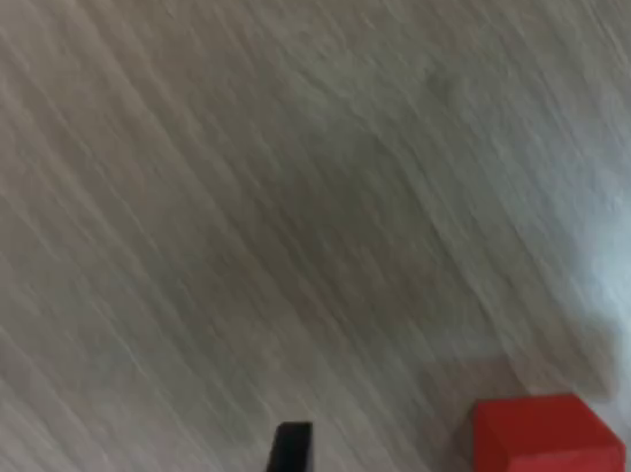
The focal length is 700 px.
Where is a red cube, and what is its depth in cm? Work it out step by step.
Position in the image: (549, 432)
Endpoints: (474, 432), (614, 432)
Span in the image = 614 - 474 = 140 px
Actual span ≈ 3.1 cm
Depth = focal length × actual span / span in the image = 700 × 3.1 / 140 = 15.5 cm
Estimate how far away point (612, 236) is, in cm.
16.5
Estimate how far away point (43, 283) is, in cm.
15.0
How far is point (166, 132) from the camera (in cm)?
14.8
